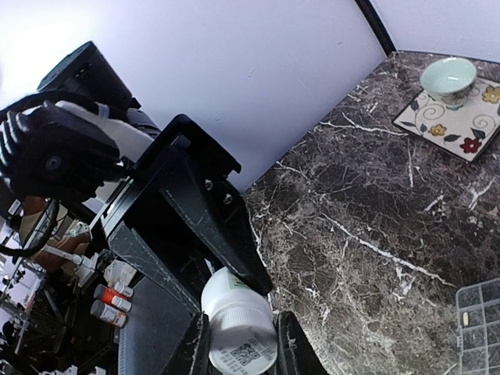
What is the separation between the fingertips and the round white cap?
0.013 meters.
